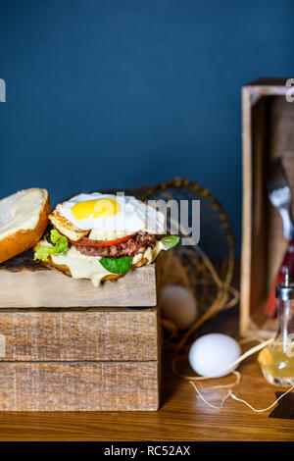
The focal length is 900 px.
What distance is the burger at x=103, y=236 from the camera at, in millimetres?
About 862 millimetres.
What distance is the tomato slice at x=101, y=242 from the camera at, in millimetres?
About 861 millimetres.
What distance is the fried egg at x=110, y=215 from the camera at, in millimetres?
About 872 millimetres.
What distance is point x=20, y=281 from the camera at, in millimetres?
About 882 millimetres.
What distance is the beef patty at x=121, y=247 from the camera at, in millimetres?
About 864 millimetres.
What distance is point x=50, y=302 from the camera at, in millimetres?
About 885 millimetres.
